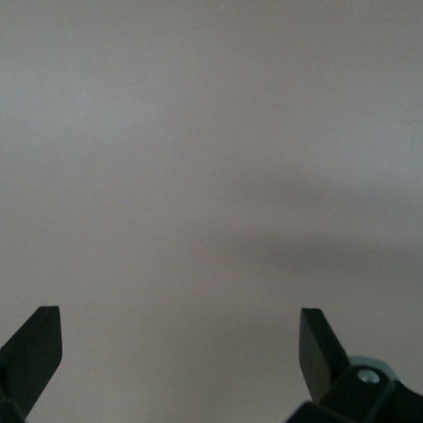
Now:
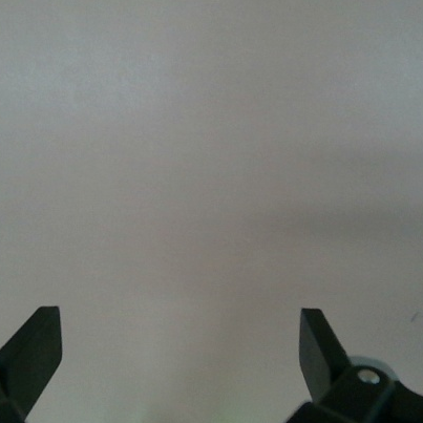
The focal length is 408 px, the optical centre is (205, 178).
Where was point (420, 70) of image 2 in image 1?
[415, 175]
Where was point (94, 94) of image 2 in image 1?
[95, 159]
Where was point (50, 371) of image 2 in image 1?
on the gripper
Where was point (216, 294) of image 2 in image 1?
[194, 375]
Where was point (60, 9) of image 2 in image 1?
[72, 70]
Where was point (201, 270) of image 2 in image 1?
[181, 348]
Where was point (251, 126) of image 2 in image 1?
[249, 209]
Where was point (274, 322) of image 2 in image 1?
[249, 409]
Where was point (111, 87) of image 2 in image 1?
[114, 154]
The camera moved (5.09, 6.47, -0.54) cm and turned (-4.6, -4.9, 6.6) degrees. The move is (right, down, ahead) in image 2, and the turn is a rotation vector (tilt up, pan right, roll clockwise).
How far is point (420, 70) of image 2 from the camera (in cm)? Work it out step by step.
Match in image 1: (415, 175)
Lens distortion: small
With the camera's turn undone = (415, 175) rotated by (4.6, 4.9, -6.6) degrees = (459, 114)
Shift in y = 114 - 70 = 44 px
Pixels from centre = 114 - 178 = -64 px
Depth = (focal length * move down - pixels from centre * move ahead) / shift = (408 * 6.47 - (-64) * (-0.54)) / 44 = (2639.76 - 34.56) / 44 = 2605.2 / 44 = 59.2 cm
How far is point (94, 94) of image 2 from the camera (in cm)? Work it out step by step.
Match in image 1: (95, 159)
Lens distortion: small
With the camera's turn undone = (95, 159) rotated by (4.6, 4.9, -6.6) degrees = (128, 137)
Shift in y = 137 - 94 = 43 px
Pixels from centre = 137 - 178 = -41 px
Depth = (focal length * move down - pixels from centre * move ahead) / shift = (408 * 6.47 - (-41) * (-0.54)) / 43 = (2639.76 - 22.14) / 43 = 2617.62 / 43 = 60.9 cm
